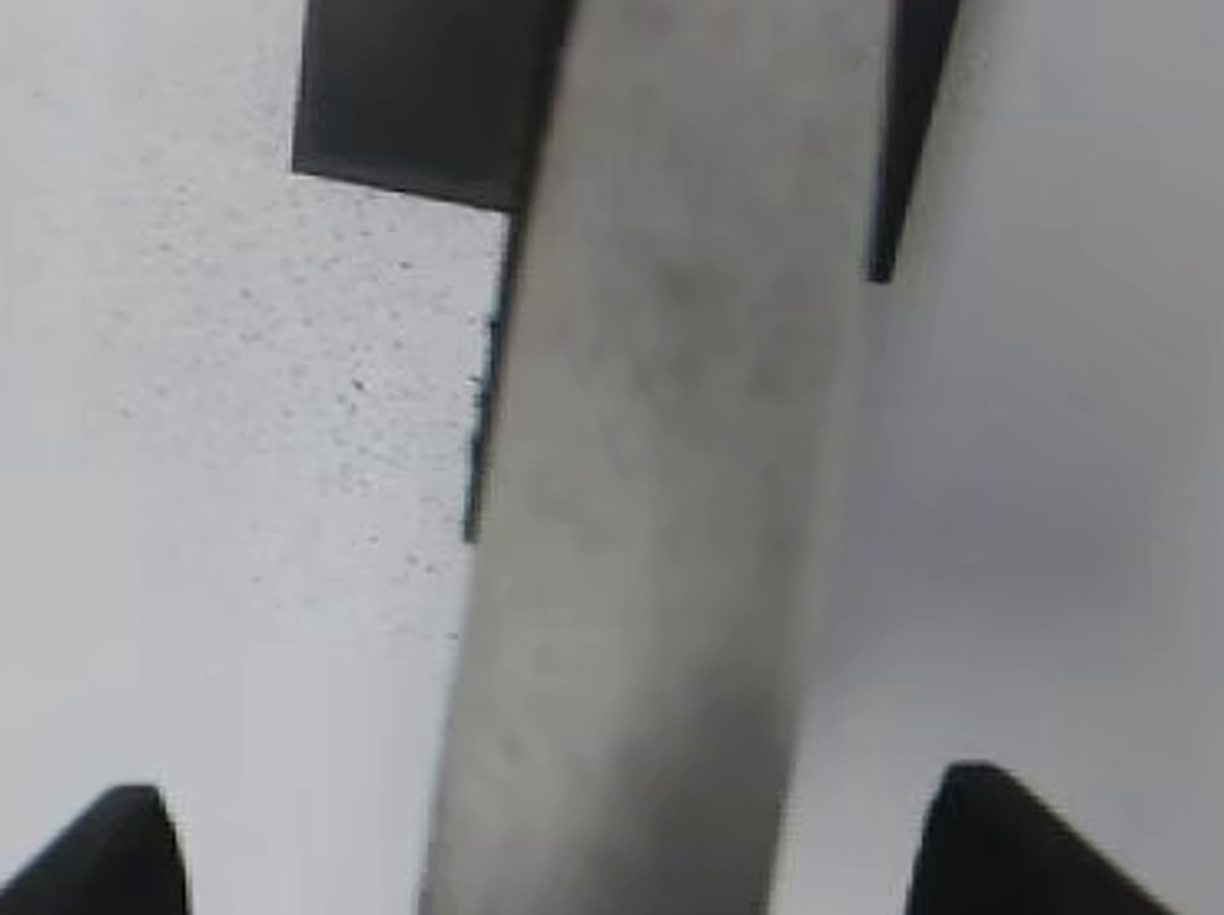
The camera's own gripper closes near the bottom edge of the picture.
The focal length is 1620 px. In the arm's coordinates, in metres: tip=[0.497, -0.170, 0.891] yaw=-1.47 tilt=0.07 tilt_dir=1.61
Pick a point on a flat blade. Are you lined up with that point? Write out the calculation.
Flat blade: pixel (648, 601)
Where the gripper would land: (555, 910)
Error right in the picture ≈ 0.006 m
Error up in the picture ≈ 0.039 m
Picture right, in the arm's axes = (cos(yaw), sin(yaw)) = (cos(-1.47), sin(-1.47)) = (0.101, -0.995)
Picture up, in the arm's axes = (-sin(yaw), cos(yaw)) = (0.995, 0.101)
Move = error right × picture right + error up × picture up = 0.006 × (0.101, -0.995) + 0.039 × (0.995, 0.101) = (0.039, -0.002) m
Target = tip + move = (0.497, -0.170) + (0.039, -0.002) = (0.536, -0.172) m
Length of the move = √(0.039² + (-0.002)²) = 0.039 m
Lined up (within 0.02 m)? 0.039 ≥ 0.02, so no
